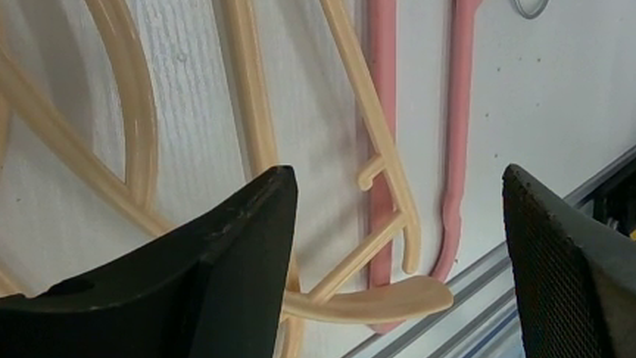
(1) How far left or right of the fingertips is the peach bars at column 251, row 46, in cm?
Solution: left: 5.1
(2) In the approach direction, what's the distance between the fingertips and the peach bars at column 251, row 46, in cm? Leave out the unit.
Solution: 6.7
